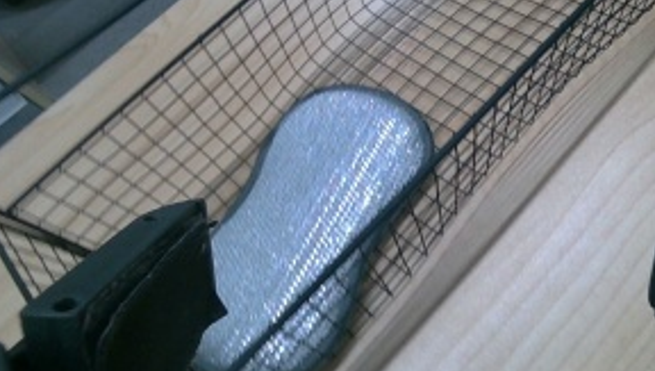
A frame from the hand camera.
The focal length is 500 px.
The camera sees the point at (87,51) at a depth of one hundred forty-four centimetres.
The segment joining the point at (62,192) and the point at (87,51) has a length of one hundred twenty-two centimetres.
Measured from the camera, the point at (606,155) is twenty-five centimetres away.
Of the pair the point at (153,30) and the point at (330,110), the one farther out is the point at (153,30).
The range from the camera to the point at (62,192) is thirty-seven centimetres.
The point at (442,274) appears at a camera distance of twenty-five centimetres.
The point at (330,110) lies at a distance from the point at (417,78) of about six centimetres.
Going straight from the point at (606,155) to the point at (442,274) covers eleven centimetres.
